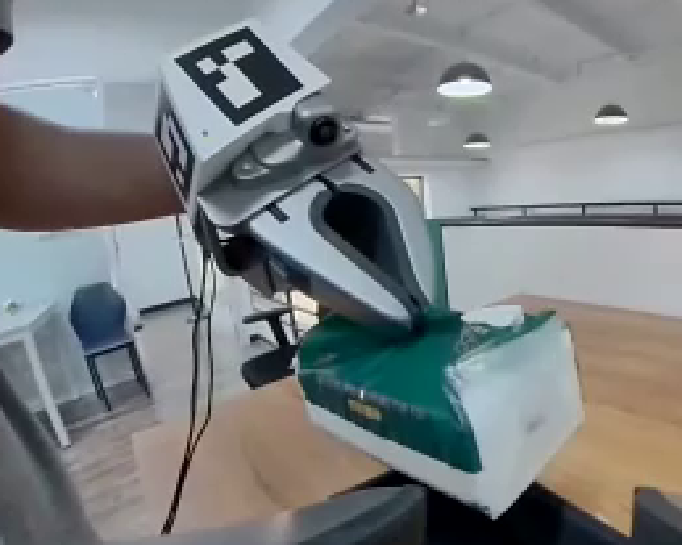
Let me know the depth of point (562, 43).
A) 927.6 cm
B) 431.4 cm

B) 431.4 cm

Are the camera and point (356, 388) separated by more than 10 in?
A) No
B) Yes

A) No

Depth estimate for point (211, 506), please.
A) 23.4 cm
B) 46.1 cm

B) 46.1 cm

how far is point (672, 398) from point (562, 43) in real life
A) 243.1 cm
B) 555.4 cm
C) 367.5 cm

B) 555.4 cm

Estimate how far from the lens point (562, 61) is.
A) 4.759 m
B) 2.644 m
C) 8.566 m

A) 4.759 m

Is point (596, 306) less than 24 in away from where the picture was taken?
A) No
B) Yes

A) No

